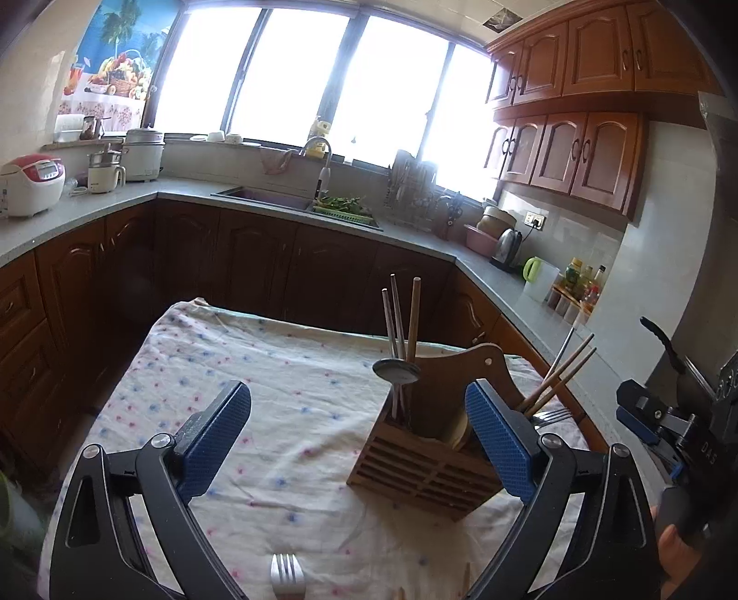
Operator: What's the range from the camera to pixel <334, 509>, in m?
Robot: 0.230 meters
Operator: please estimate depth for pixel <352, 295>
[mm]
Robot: 1297 millimeters
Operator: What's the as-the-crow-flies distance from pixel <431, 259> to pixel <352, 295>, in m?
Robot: 0.393 meters
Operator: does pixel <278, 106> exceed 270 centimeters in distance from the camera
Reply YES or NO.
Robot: NO
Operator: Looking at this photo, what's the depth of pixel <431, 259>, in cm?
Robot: 123.1 centimeters
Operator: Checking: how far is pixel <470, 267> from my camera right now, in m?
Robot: 1.109 meters
